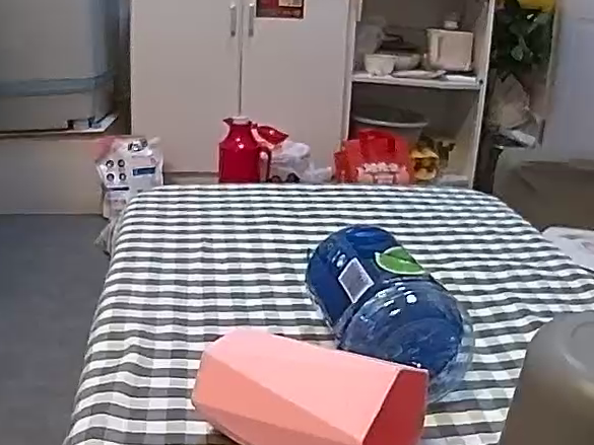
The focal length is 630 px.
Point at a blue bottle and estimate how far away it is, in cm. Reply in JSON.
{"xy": [374, 294], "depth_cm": 31.7}
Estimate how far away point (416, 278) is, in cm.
32.3
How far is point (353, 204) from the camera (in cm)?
62.2
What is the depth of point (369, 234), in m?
0.38
